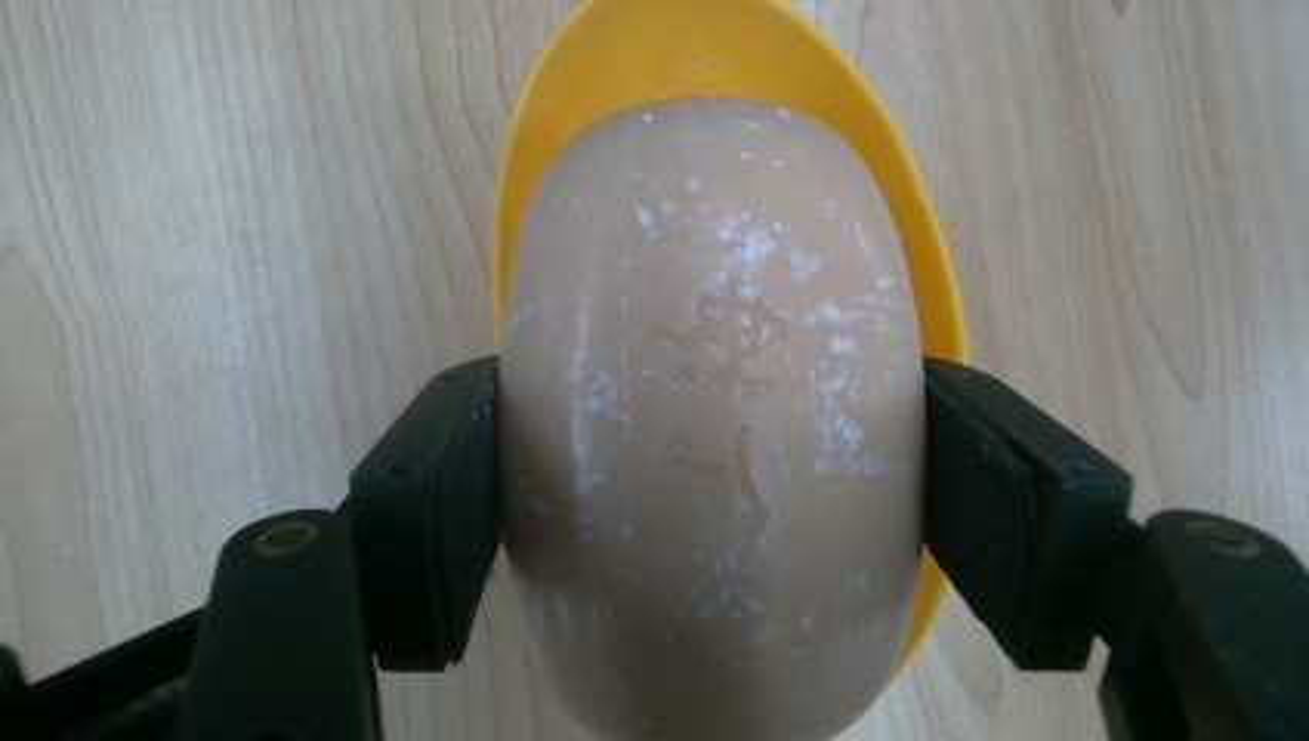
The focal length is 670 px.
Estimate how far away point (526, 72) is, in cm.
16.9
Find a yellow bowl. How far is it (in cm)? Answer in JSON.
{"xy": [637, 54], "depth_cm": 16.9}
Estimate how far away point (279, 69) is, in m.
0.17
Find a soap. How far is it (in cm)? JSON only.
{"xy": [711, 418], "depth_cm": 7.6}
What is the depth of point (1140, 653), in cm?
6.3
